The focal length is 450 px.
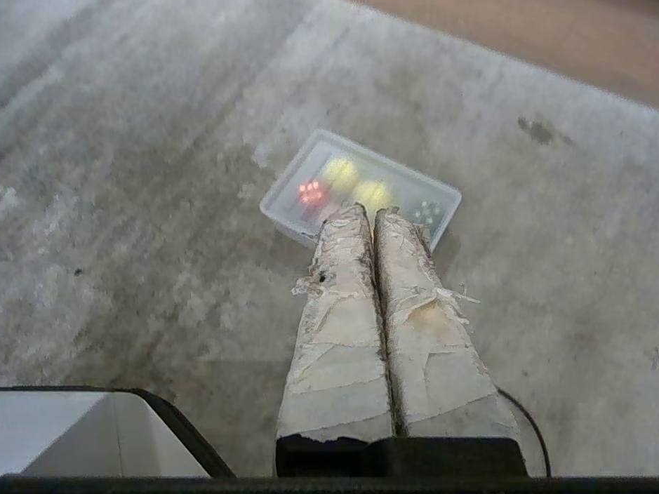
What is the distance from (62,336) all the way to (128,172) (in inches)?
12.28

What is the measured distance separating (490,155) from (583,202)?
6.88 inches

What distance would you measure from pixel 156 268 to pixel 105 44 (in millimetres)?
574

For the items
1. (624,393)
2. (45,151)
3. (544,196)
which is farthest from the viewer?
(45,151)

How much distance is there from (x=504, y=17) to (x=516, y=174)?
399mm

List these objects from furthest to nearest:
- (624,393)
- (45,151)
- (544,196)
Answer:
(45,151) > (544,196) > (624,393)

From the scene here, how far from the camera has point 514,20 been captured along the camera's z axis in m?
0.949

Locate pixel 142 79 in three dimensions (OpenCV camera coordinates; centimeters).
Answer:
(-38.8, -34.8, 93.6)

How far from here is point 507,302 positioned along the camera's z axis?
27.27 inches

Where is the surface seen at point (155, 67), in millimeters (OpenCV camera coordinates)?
(-367, -377, 948)

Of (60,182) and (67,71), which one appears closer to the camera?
(60,182)

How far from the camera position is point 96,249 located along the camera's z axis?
77.5 centimetres

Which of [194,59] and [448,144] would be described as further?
[194,59]

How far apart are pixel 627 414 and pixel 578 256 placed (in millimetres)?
240

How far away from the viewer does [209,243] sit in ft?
2.511

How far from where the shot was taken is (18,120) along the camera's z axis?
0.911 metres

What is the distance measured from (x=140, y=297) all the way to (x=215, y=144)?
1.030ft

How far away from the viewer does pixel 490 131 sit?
0.826m

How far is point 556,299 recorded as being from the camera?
2.267 feet

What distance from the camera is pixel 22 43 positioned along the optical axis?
3.309ft

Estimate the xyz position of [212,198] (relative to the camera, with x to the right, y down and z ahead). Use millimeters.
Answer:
(-209, -85, 803)

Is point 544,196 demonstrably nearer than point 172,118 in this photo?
Yes

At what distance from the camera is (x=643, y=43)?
902 millimetres
